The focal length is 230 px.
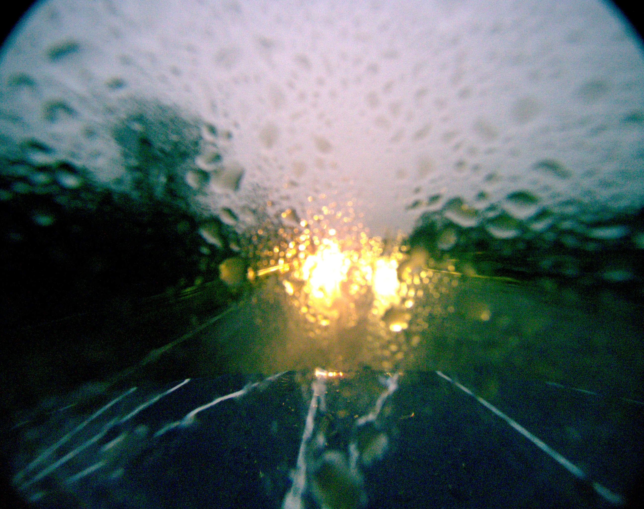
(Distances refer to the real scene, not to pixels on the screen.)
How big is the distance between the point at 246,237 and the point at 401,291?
28460 mm

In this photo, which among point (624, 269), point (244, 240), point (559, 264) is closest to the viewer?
point (624, 269)

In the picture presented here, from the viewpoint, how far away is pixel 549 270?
979cm

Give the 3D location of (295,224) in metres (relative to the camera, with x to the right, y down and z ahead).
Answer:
(-9.27, -10.57, 74.15)

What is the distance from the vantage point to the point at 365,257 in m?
59.0

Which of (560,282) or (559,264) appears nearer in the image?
(560,282)

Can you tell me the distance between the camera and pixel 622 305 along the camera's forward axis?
638 cm

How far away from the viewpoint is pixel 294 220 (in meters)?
72.2

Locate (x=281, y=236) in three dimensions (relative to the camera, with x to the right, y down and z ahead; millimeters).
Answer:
(-13166, -6420, 71453)

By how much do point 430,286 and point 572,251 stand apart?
19.1ft

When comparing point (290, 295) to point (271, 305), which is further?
point (290, 295)

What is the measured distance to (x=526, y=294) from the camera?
27.0 feet

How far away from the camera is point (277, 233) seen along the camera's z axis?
7658cm

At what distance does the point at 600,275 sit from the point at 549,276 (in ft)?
5.36

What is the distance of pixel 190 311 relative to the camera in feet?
23.1

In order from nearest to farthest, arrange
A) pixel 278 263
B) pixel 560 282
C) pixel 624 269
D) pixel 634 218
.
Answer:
pixel 624 269 → pixel 560 282 → pixel 278 263 → pixel 634 218

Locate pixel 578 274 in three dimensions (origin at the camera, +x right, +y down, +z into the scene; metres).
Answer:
(10.38, 0.72, 9.22)

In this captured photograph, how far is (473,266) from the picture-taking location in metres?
15.0

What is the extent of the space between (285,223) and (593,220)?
8133 cm

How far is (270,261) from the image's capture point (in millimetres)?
44589

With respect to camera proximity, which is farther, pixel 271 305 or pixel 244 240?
pixel 244 240

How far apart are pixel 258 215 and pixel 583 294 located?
219ft

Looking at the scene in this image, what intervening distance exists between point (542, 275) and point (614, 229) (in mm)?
79626
